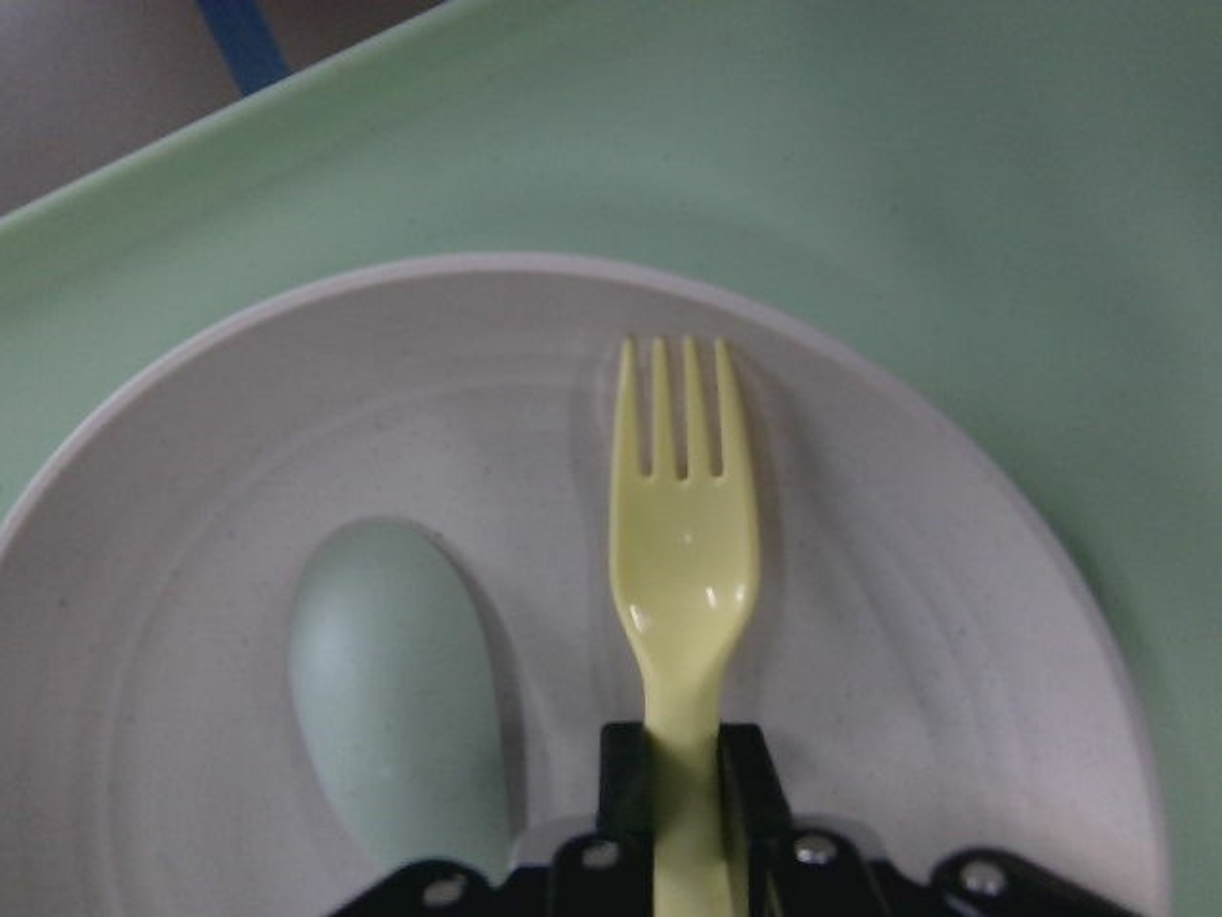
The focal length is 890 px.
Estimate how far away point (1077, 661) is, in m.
0.132
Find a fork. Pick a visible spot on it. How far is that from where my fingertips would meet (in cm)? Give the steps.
Where the fingertips would meet: pixel (681, 780), depth ≈ 16.0 cm
Fork: pixel (684, 530), depth ≈ 15.0 cm
Ahead = object depth − fingertip depth = 15.0 − 16.0 = -1.0 cm
Right of the fingertips ≈ 0.0 cm
Down from the fingertips ≈ -4.6 cm
Distance = √(ahead² + right² + down²) = √((-1.0)² + 0.0² + (-4.6)²) = 4.7 cm
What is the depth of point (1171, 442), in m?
0.155
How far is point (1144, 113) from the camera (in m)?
0.152
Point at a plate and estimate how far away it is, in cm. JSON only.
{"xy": [930, 679], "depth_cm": 15.3}
